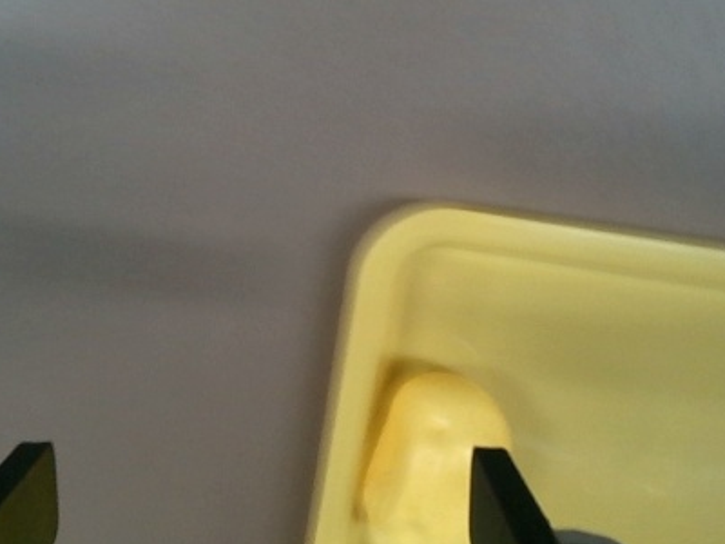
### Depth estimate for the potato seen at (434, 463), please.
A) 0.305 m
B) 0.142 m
A)

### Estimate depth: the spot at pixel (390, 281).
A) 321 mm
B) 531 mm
A)

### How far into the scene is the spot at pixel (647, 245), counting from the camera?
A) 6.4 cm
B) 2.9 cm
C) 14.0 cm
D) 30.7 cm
D)

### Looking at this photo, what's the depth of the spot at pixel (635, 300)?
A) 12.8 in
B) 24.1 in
A)

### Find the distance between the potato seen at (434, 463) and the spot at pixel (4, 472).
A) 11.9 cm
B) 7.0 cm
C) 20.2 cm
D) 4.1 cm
C)

